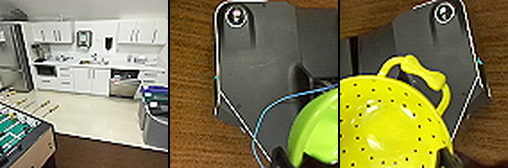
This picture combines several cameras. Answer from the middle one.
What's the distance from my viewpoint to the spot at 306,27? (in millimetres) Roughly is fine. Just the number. 515
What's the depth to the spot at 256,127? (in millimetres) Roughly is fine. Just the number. 397
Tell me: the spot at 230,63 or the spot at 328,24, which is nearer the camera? spot at 230,63
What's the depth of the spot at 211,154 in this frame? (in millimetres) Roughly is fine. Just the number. 691
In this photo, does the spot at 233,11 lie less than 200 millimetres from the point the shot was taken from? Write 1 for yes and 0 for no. 0
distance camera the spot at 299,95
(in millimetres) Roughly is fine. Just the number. 410
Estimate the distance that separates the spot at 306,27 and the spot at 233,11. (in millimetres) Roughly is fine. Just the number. 237
